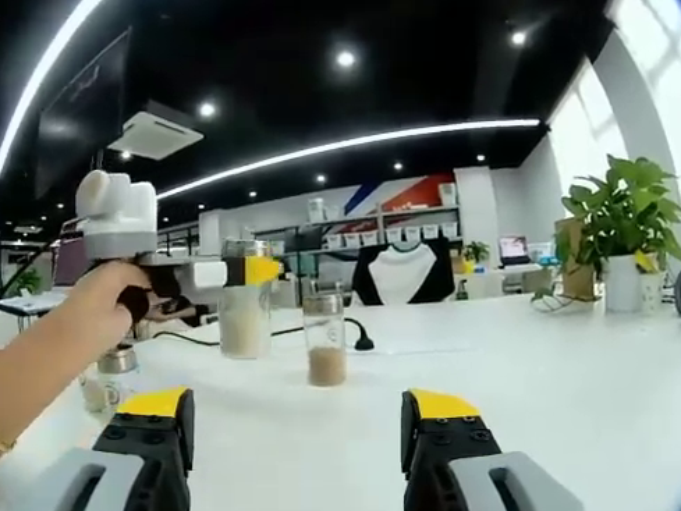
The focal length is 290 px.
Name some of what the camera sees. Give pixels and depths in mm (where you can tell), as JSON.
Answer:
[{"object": "white table", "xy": [580, 389]}, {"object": "short metal-lidded jar", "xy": [113, 376], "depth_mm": 200}]

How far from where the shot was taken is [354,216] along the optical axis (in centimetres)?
554.9

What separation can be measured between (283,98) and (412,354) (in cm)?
332.5

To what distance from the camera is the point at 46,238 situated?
12.732 ft

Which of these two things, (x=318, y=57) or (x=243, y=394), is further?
(x=318, y=57)

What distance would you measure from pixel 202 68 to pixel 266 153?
222.6cm

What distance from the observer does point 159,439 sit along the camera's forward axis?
0.06 metres

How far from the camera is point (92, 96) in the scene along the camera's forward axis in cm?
49.1

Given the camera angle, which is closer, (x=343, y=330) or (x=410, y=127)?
(x=343, y=330)

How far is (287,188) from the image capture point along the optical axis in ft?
18.77

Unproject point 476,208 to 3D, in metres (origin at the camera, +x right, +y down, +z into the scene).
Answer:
(2.448, -0.834, 4.786)

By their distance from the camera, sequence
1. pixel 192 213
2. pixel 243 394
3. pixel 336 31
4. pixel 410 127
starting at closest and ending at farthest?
pixel 243 394, pixel 336 31, pixel 410 127, pixel 192 213

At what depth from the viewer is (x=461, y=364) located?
39.6cm

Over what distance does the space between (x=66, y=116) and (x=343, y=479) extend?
1085mm

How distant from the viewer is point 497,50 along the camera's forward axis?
2198 mm

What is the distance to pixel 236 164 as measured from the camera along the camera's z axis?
453.8 cm

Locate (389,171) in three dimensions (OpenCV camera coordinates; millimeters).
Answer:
(978, -1619, 5530)

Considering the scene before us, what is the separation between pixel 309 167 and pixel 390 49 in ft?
10.05
